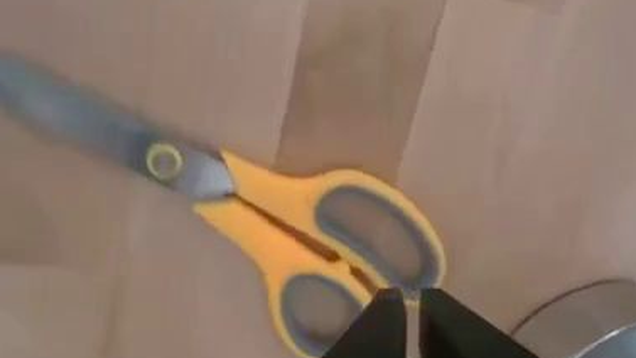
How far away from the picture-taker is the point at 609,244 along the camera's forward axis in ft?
0.803

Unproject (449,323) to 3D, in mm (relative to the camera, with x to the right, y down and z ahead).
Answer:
(21, 23, 85)

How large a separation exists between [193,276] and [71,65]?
79 mm

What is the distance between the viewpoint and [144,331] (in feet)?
0.646

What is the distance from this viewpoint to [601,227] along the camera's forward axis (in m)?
0.240

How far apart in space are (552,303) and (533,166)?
2.76 inches

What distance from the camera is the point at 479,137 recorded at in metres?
0.210

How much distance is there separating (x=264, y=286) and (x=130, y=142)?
69mm

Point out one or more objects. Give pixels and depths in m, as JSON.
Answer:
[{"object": "yellow-handled scissors", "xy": [299, 238], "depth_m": 0.196}]

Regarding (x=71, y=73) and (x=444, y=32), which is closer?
(x=71, y=73)

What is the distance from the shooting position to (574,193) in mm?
230

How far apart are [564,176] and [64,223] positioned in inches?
7.55

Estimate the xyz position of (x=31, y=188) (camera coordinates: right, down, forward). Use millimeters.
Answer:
(-88, 3, 174)

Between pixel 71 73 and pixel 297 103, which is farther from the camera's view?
pixel 297 103

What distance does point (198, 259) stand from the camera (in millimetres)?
194

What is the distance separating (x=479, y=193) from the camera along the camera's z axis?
218mm

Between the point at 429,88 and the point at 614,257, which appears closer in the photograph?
the point at 429,88

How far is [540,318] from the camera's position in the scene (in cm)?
24.2
